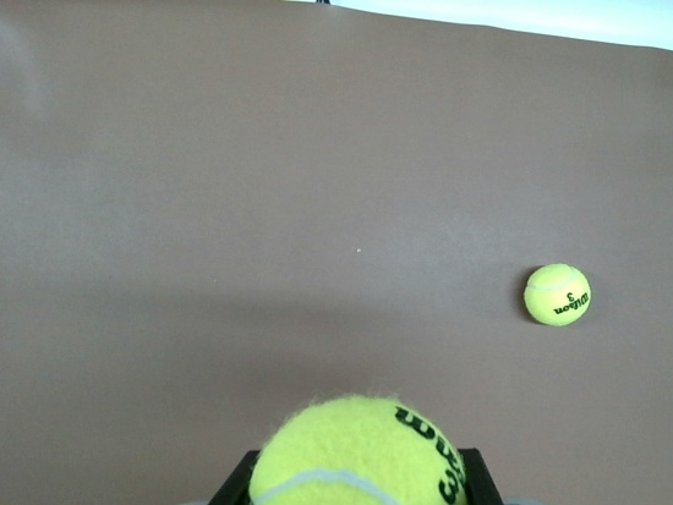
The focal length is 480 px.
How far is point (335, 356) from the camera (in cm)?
54.9
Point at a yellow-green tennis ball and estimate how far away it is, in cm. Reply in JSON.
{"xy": [558, 287], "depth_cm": 49.7}
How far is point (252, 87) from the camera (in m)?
0.542
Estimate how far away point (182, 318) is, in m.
0.546
